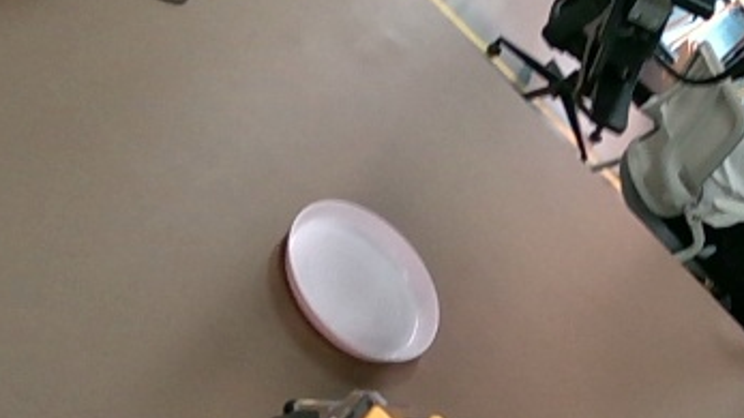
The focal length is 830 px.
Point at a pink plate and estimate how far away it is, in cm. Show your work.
Location: (359, 279)
Edge pixels: (297, 220), (426, 349)
Size in pixels = √((426 - 297)² + (349 - 220)²) = 182 px
Real size ≈ 18.3 cm
Depth = focal length · real size / size in pixels = 830 · 18.3 / 182 = 83.5 cm
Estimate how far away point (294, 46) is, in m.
1.041
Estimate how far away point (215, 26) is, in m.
0.945
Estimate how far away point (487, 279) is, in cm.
103.7
